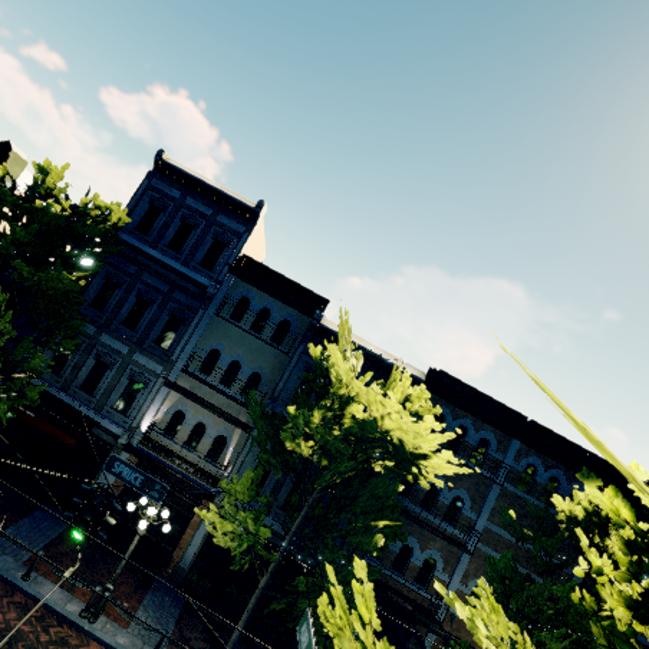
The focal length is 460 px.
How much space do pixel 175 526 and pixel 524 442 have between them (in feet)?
46.4

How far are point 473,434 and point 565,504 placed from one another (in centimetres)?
415

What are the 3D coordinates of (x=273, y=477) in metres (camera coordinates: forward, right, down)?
(18.60, -2.11, 5.89)

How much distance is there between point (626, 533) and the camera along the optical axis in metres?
14.5

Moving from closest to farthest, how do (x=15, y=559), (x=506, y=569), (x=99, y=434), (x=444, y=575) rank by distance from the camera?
(x=15, y=559)
(x=506, y=569)
(x=99, y=434)
(x=444, y=575)

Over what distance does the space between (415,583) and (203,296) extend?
45.4 feet

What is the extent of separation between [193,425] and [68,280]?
7602 millimetres

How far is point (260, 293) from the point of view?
19.2 metres

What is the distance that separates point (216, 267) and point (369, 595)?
677 inches

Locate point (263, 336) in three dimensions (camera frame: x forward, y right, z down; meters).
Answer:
(19.14, -2.64, 0.44)

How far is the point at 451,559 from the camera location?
19.2 meters

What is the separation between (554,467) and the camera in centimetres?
1998

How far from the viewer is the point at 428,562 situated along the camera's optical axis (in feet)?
63.3

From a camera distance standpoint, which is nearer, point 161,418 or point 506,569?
point 506,569

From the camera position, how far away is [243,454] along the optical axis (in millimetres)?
18345

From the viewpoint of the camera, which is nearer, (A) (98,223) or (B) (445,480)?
(A) (98,223)

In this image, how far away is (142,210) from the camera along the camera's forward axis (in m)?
18.9

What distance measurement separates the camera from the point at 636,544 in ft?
11.8

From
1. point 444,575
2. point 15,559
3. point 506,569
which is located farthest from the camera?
point 444,575

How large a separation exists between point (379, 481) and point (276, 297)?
8.04 m

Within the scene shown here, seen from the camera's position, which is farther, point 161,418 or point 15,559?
point 161,418

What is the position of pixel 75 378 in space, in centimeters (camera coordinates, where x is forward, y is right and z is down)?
(1804, -1018, 216)

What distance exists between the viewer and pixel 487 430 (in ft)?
64.9
